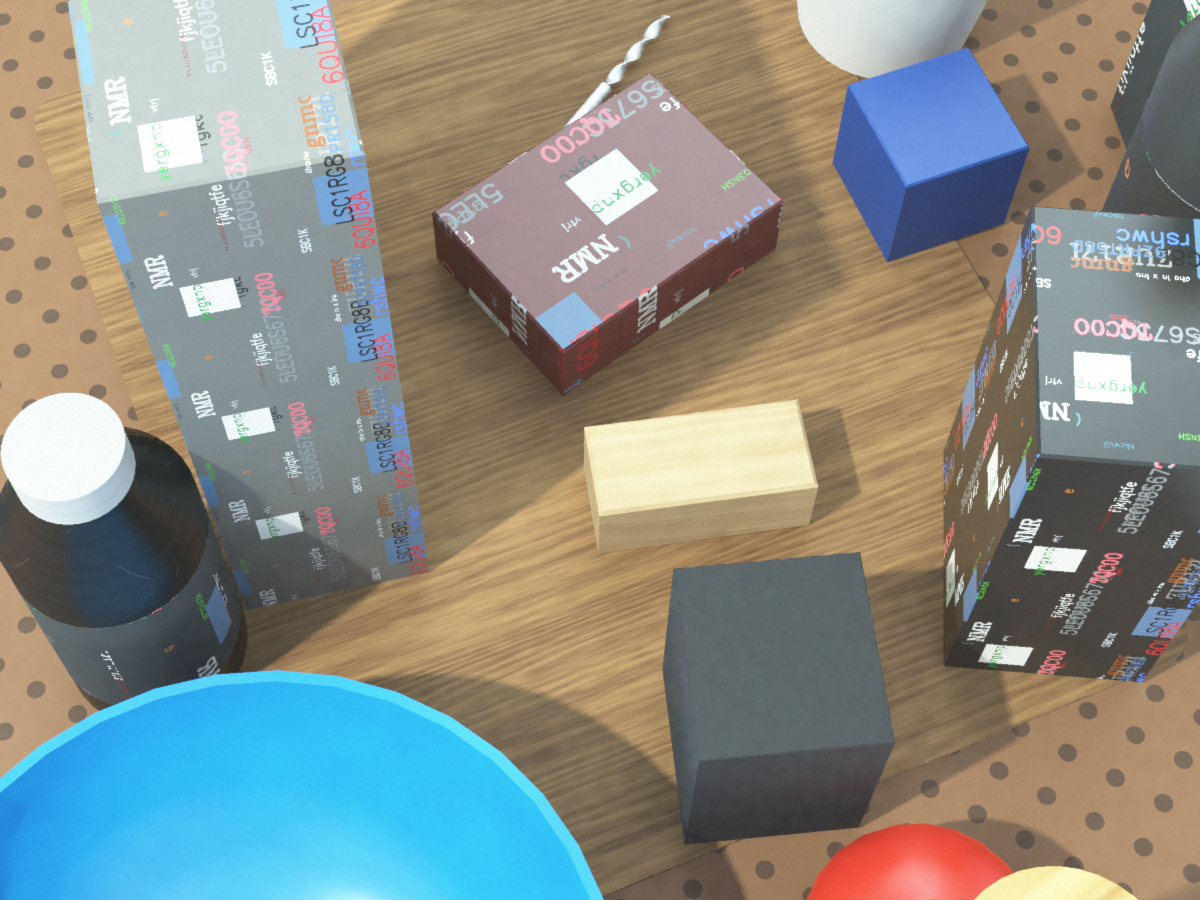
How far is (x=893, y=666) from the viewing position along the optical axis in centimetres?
59.0

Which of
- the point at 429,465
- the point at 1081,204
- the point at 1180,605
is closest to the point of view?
the point at 1180,605

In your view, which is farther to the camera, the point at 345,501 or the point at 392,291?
the point at 392,291

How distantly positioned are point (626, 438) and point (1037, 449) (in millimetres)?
156

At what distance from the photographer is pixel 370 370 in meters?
0.490

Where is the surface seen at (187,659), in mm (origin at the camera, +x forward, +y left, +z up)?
(548, 115, -58)

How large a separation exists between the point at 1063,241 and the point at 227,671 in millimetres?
267

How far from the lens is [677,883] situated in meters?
0.559

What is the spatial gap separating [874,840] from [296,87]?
0.810ft

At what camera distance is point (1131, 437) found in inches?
18.60

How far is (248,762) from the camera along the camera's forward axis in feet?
1.765

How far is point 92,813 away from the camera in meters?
0.528

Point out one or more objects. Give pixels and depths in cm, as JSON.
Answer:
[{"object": "block", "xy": [699, 476], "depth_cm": 58.7}]

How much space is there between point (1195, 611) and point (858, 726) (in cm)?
15.3

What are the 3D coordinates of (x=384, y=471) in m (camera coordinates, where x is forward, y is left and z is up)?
(0.538, 0.059, -0.006)

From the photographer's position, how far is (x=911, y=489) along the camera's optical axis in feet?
2.027

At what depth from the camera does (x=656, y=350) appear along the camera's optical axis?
641mm
